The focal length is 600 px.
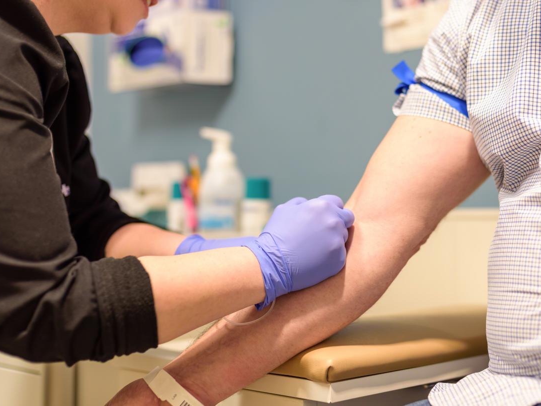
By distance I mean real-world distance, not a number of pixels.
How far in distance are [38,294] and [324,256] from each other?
33 cm

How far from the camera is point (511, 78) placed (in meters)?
0.73

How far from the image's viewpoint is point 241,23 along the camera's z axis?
5.97ft

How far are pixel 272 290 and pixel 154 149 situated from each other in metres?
1.45

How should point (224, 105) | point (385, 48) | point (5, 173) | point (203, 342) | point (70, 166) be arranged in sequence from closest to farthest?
point (5, 173), point (203, 342), point (70, 166), point (385, 48), point (224, 105)

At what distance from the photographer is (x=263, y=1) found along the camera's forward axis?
175 centimetres

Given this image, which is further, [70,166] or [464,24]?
[70,166]

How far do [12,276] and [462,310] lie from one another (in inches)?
28.9

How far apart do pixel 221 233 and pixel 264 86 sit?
0.46 meters

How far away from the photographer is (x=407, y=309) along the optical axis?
1303 mm

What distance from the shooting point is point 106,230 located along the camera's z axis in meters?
1.05

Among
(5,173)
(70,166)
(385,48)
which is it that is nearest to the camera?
(5,173)

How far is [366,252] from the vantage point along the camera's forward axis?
0.79 m

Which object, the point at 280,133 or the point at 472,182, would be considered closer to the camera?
the point at 472,182

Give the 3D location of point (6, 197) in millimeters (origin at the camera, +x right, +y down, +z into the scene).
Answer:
(-245, -5, 554)

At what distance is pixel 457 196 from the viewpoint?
84cm

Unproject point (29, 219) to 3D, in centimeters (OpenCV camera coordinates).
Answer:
(-23, 2, 56)

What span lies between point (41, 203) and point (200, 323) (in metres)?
0.20

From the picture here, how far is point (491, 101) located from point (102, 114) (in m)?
1.79

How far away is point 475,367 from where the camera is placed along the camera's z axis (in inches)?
33.3

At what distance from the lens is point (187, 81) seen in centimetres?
181

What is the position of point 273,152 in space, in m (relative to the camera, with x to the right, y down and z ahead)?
(0.01, -0.14, 1.71)

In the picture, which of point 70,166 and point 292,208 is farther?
point 70,166
